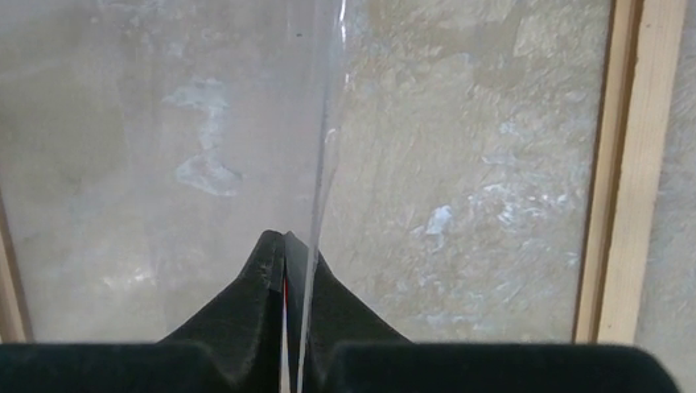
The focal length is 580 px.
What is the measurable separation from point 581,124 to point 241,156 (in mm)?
152

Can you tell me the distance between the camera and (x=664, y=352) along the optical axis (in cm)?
28.4

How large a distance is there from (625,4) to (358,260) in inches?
6.19

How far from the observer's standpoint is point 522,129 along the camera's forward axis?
255mm

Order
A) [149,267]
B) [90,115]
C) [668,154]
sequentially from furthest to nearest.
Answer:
[149,267] > [90,115] > [668,154]

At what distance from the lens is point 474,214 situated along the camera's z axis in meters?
0.27

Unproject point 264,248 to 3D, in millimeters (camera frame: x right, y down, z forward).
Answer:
(-19, 11, 125)

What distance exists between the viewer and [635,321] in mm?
269

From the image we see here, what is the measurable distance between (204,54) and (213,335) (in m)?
0.20

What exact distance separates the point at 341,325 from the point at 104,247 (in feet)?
0.82

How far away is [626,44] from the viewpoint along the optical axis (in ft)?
0.76

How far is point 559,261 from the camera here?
0.27 m

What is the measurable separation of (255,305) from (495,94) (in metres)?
0.19

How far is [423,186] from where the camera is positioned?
0.27 m

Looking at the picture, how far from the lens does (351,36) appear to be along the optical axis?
24.9 centimetres

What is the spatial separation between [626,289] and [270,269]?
20.5cm

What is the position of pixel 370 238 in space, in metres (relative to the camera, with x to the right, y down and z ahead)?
(0.010, 0.020, 0.280)

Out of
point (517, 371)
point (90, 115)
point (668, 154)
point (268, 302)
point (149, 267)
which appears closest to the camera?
point (517, 371)

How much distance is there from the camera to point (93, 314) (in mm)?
314

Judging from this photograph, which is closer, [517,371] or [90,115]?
[517,371]

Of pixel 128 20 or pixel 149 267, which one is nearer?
pixel 128 20

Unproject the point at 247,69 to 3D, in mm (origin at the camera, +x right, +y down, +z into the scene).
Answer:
(-46, -58, 258)
